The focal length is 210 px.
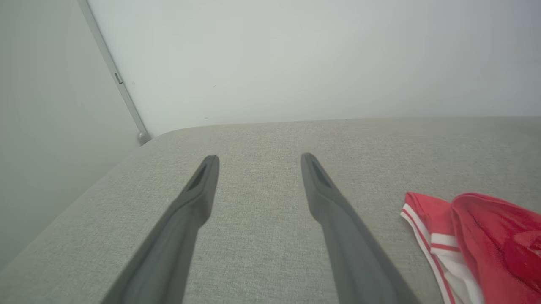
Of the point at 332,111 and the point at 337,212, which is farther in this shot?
the point at 332,111

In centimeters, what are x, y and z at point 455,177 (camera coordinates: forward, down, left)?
(24.7, 4.0, -22.9)

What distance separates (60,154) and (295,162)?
66.1 centimetres

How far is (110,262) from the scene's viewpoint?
0.213 meters

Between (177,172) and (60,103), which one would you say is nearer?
(177,172)

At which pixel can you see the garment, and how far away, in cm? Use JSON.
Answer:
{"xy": [486, 237], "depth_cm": 15.1}

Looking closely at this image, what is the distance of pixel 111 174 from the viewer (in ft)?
1.249

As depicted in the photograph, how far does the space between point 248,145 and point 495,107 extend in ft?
2.263

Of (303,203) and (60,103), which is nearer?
(303,203)

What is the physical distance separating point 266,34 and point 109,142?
62.1 cm

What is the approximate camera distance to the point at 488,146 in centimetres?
29.3

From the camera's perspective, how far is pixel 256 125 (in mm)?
472

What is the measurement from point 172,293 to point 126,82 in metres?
0.874

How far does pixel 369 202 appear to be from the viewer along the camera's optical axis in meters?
0.234

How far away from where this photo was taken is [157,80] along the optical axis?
2.304 ft

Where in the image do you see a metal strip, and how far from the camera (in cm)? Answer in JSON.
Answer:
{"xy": [114, 75], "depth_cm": 69.2}

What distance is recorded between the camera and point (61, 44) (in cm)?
53.5

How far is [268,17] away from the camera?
21.22 inches

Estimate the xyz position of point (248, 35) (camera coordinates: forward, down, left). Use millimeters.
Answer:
(571, -306, 62)
